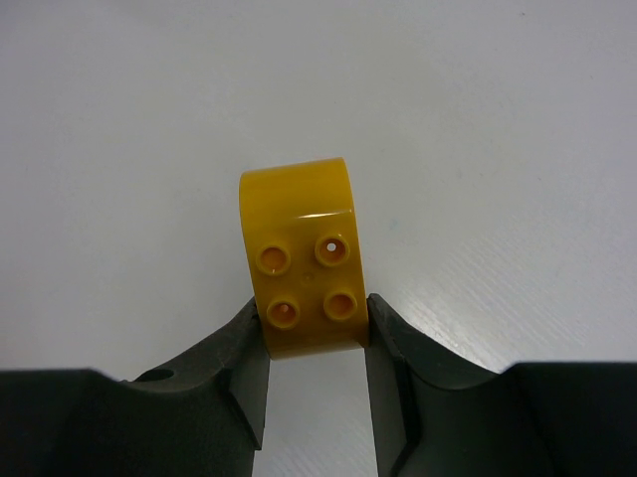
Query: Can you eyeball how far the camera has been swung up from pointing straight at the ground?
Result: around 14°
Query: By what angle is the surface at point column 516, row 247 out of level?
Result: around 0°
